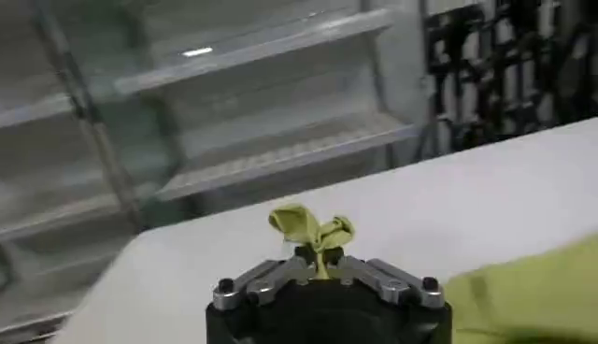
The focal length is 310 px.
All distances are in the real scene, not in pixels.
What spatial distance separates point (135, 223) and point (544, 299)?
3.289ft

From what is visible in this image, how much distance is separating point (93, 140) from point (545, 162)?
105.5 centimetres

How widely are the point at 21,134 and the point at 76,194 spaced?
0.341 metres

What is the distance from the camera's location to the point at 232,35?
1.259 m

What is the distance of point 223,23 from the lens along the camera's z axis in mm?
1243

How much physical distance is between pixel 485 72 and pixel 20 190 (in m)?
1.891

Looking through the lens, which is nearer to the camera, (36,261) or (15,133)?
(15,133)

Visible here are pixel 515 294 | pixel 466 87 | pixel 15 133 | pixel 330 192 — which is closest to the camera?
pixel 515 294

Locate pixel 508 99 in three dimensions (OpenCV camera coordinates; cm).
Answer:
(78.5, -28.7, 114.9)

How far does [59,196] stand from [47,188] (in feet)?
0.431

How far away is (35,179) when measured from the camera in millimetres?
1315

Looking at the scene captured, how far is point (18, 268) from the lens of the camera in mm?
1460

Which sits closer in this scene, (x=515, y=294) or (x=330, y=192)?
(x=515, y=294)

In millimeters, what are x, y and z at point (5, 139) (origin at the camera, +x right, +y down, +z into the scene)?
(-1207, -148, 1256)

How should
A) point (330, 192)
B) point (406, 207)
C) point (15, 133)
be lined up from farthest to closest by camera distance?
point (15, 133)
point (330, 192)
point (406, 207)

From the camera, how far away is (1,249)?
1409 millimetres

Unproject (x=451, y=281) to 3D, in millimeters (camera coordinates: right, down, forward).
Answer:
(150, 105, 303)

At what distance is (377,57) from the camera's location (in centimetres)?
125.2

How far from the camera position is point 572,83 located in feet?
4.182

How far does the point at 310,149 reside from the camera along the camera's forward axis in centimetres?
108.2

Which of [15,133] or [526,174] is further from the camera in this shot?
[15,133]

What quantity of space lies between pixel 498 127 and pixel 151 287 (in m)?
1.271

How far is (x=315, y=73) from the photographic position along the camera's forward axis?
1.296 meters
